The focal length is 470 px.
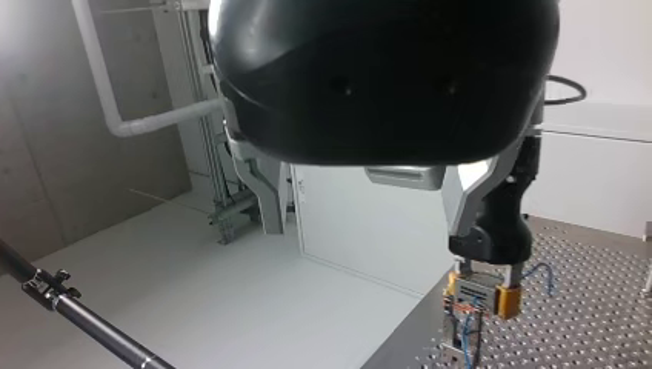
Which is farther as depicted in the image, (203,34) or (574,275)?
(203,34)

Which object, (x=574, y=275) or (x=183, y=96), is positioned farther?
(x=183, y=96)

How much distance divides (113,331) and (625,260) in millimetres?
769

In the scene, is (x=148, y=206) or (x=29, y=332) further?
(x=148, y=206)

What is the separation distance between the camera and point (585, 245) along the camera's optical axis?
2.495 ft

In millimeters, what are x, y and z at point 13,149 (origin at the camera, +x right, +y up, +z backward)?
(-1391, 197, -2058)

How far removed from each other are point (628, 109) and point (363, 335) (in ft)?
3.416

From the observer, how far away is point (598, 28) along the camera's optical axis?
1288 mm

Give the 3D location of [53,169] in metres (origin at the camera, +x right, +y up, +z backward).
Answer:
(-1.304, 0.117, -2.210)

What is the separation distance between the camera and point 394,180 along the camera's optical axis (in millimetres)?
392

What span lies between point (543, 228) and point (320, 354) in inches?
36.22

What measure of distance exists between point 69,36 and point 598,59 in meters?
2.158

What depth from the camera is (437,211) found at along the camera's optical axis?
5.057 feet

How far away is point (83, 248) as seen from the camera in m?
2.285

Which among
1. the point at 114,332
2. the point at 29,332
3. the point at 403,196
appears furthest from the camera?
the point at 29,332

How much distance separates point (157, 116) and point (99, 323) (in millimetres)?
1178

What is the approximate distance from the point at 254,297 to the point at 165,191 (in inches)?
47.28

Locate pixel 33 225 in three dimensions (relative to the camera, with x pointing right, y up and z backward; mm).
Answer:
(-1379, -142, -2179)

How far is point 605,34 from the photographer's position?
1.285 metres

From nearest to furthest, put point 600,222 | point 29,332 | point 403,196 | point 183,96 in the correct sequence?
point 600,222 < point 403,196 < point 29,332 < point 183,96

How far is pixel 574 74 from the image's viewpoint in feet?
4.491

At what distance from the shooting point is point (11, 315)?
1.848 m

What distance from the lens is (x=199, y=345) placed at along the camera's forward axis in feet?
5.222
